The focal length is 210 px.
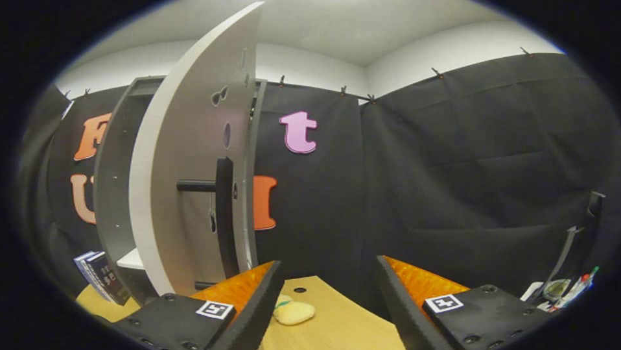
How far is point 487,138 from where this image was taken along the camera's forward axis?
62.6 centimetres

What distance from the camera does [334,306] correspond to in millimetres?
628

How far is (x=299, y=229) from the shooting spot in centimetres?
101.5

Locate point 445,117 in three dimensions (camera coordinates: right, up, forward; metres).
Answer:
(0.609, 0.316, 0.804)

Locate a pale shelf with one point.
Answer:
(131,260)

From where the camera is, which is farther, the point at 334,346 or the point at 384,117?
the point at 384,117

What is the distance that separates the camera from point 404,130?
1.03 m

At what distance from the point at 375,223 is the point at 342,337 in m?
0.74

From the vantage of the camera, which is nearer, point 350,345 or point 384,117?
point 350,345

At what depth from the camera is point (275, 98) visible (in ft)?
3.49

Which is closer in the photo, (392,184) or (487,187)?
(487,187)

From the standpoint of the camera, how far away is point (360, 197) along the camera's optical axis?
3.755ft

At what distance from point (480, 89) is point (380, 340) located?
1.14 metres

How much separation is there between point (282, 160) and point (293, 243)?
1.537 feet

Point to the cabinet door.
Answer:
(190, 162)

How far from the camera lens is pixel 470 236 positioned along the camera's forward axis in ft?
2.13

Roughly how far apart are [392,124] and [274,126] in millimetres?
644

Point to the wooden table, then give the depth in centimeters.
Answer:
[332, 344], 39.2 centimeters

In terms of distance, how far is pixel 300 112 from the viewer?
3.656 ft

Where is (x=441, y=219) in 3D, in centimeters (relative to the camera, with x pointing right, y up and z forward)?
(56.7, -21.1, 77.9)
